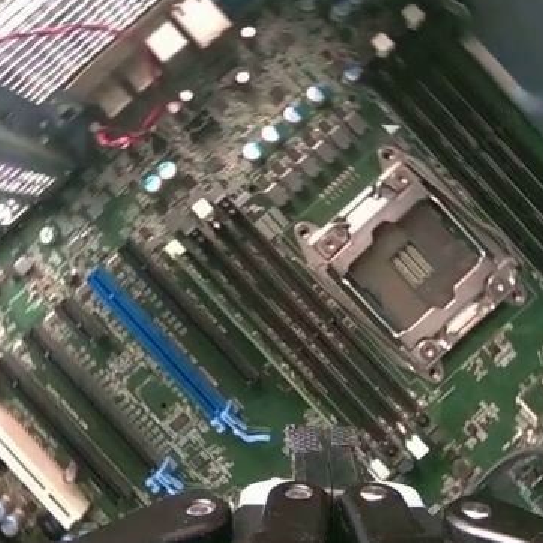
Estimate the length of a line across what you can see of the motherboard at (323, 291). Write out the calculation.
Actual span: about 32.2 cm
Endpoints: (17, 536), (530, 126)
Span in the image = sqrt((530 - 17)^2 + (536 - 126)^2) = 657 px
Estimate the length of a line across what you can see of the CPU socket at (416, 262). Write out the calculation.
Actual span: about 8.4 cm
Endpoints: (357, 198), (474, 325)
Span in the image = sqrt((474 - 357)^2 + (325 - 198)^2) = 173 px
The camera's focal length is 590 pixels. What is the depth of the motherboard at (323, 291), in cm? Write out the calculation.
Depth = focal length * actual span / span in the image = 590 * 32.2 / 657 = 28.9 cm
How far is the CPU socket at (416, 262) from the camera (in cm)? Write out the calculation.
Depth = focal length * actual span / span in the image = 590 * 8.4 / 173 = 28.6 cm
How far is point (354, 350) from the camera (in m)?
0.285
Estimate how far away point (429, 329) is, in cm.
28.6
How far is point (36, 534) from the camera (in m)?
0.281
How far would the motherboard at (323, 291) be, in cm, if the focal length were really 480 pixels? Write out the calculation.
Depth = focal length * actual span / span in the image = 480 * 32.2 / 657 = 23.5 cm
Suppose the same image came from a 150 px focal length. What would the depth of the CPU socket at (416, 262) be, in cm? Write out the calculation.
Depth = focal length * actual span / span in the image = 150 * 8.4 / 173 = 7.3 cm
